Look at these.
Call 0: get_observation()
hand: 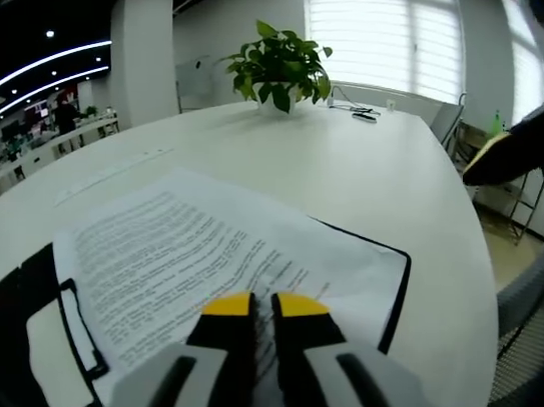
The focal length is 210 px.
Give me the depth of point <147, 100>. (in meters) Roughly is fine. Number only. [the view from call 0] 2.1
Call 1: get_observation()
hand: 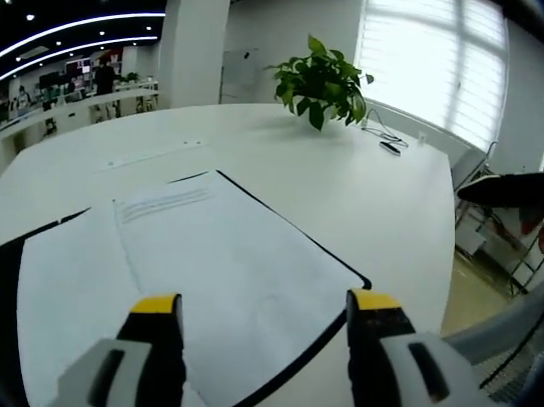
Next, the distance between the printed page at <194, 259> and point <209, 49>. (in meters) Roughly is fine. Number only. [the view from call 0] 3.6
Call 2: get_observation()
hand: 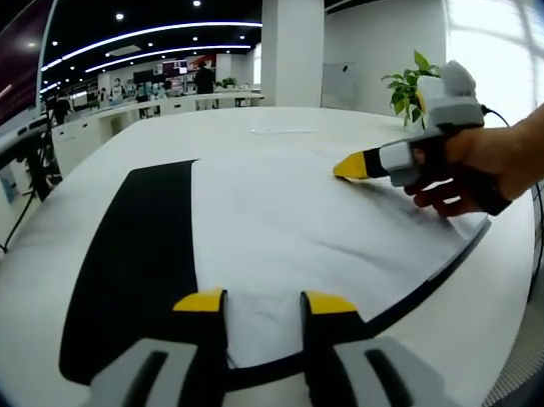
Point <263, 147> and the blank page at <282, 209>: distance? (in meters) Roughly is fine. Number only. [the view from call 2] 0.2
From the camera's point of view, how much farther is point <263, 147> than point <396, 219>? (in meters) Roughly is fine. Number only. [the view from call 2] 0.2
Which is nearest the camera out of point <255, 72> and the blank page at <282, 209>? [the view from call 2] blank page at <282, 209>
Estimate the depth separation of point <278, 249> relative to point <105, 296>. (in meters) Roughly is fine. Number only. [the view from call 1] 0.1
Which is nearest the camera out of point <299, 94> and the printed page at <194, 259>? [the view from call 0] printed page at <194, 259>
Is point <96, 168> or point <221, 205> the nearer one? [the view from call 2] point <221, 205>
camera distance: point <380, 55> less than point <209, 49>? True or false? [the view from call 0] true
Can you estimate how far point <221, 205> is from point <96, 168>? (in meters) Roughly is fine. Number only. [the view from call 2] 0.3
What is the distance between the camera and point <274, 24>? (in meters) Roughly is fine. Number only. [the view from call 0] 1.9
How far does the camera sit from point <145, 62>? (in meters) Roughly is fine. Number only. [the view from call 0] 1.8
